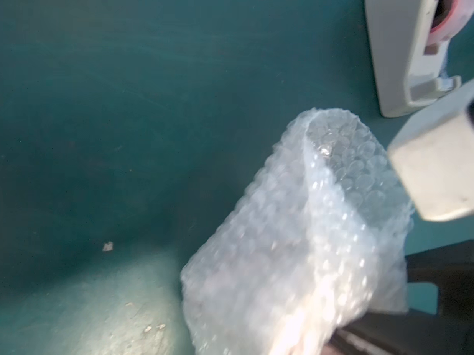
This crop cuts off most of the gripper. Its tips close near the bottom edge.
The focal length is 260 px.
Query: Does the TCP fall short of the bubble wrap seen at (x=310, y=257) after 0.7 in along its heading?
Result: yes
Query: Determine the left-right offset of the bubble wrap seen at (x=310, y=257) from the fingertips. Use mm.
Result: right 44 mm
